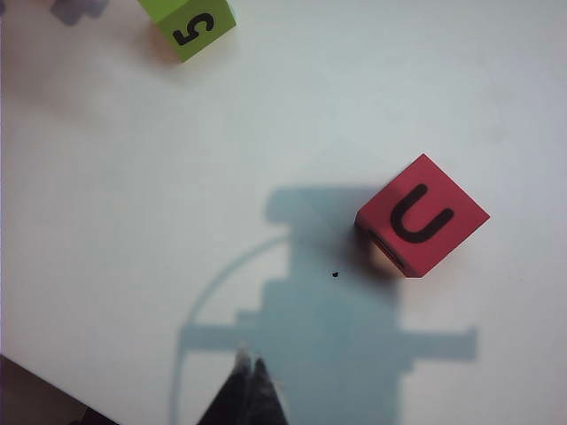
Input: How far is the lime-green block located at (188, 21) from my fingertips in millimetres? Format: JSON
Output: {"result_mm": 259}
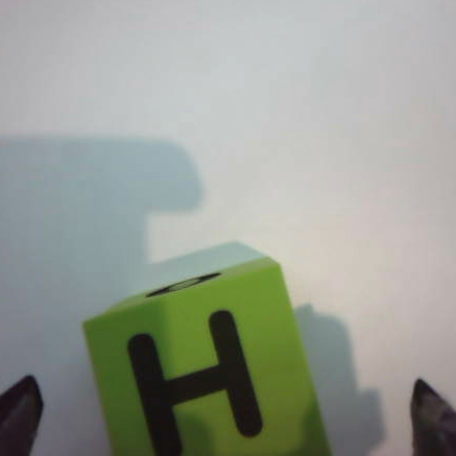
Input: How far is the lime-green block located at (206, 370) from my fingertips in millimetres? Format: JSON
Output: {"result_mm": 21}
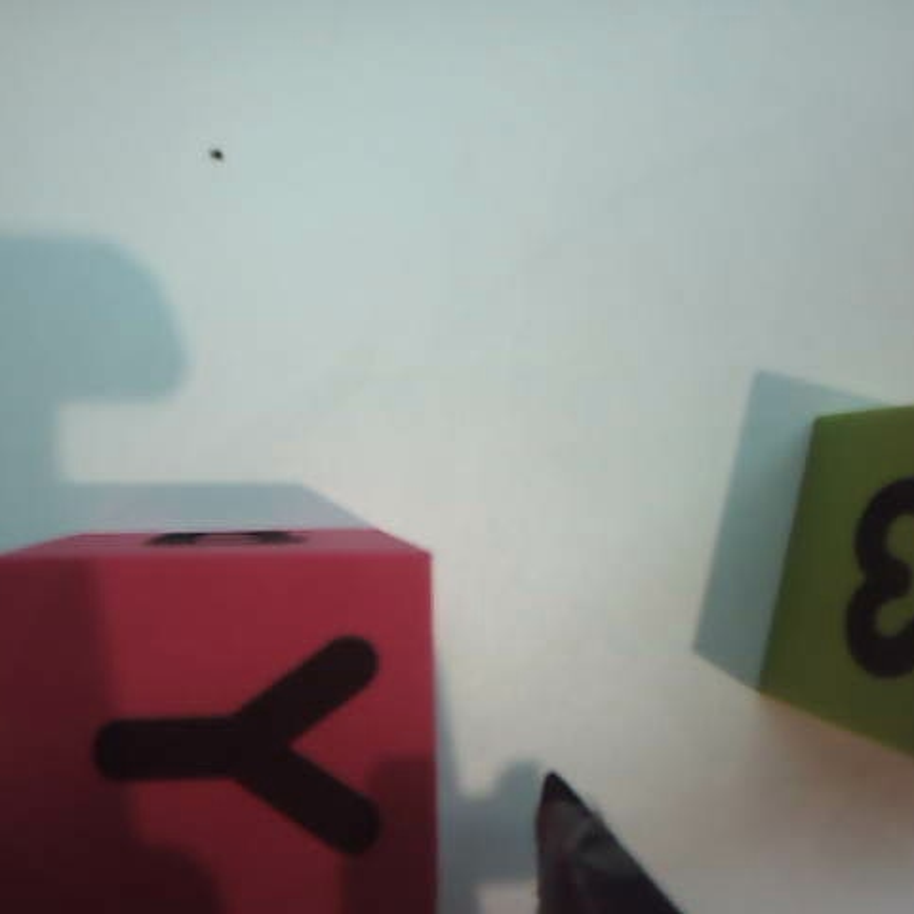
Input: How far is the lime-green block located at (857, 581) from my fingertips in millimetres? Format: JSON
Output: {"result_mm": 99}
